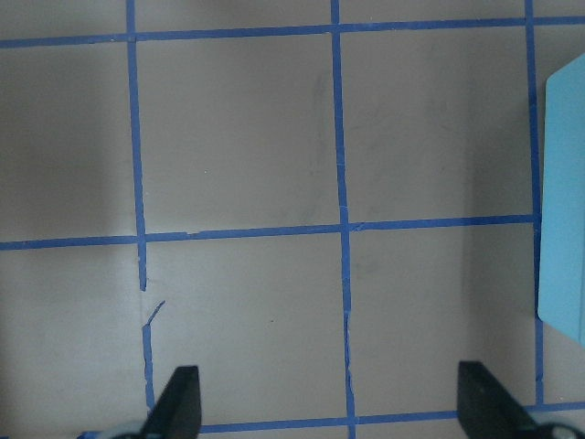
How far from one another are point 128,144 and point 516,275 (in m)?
0.500

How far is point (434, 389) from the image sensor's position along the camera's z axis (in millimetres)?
528

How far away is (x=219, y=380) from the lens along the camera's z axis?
52.2cm

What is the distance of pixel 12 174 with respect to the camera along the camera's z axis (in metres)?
0.508

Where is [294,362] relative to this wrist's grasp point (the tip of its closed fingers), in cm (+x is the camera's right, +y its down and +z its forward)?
(-1.1, 11.8, 36.3)

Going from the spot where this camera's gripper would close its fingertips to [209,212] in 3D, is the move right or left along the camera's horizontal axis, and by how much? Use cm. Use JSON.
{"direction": "left", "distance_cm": 11.4}

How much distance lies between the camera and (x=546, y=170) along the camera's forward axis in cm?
51.6

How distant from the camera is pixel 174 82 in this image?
0.508 m

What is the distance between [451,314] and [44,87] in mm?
563

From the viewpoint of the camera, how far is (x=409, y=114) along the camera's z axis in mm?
514

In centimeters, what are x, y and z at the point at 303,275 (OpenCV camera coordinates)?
(1.1, 6.9, 51.9)

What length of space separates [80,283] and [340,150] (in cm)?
35.3

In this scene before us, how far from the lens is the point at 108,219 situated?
513 millimetres

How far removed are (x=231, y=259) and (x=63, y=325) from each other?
0.220 m

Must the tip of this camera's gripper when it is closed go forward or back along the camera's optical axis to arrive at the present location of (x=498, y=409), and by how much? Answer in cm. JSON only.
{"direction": "back", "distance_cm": 4.5}

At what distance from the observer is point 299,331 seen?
52.2cm

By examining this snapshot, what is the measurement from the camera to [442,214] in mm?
520

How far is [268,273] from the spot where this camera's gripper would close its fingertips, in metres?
0.361

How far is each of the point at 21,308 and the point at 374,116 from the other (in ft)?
1.599

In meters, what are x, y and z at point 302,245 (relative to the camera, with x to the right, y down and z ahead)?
(0.009, 0.032, 0.518)

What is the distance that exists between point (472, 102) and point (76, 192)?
1.607 ft

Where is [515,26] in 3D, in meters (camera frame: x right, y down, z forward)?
(0.269, -0.233, 0.513)
